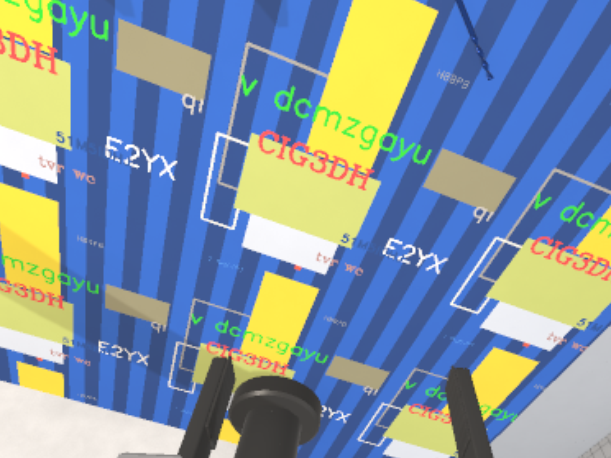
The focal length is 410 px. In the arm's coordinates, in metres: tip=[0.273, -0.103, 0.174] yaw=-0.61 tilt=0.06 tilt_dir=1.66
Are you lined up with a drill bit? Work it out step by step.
Drill bit: pixel (472, 33)
Spot straight below the gripper: (358, 176)
Error right in the image ≈ 0.056 m
Error up in the image ≈ 0.086 m
Image right, in the arm's axes = (cos(yaw), sin(yaw)) = (cos(-0.61), sin(-0.61)) = (0.820, -0.573)
Image up, in the arm's axes = (-sin(yaw), cos(yaw)) = (0.573, 0.820)
Move = error right · image right + error up · image up = 0.056 · (0.820, -0.573) + 0.086 · (0.573, 0.820) = (0.095, 0.038) m
Goal = tip + move = (0.273, -0.103) + (0.095, 0.038) = (0.368, -0.065) m
Length of the move = √(0.095² + 0.038²) = 0.102 m
Lined up (within 0.02 m)? 0.102 ≥ 0.02, so no
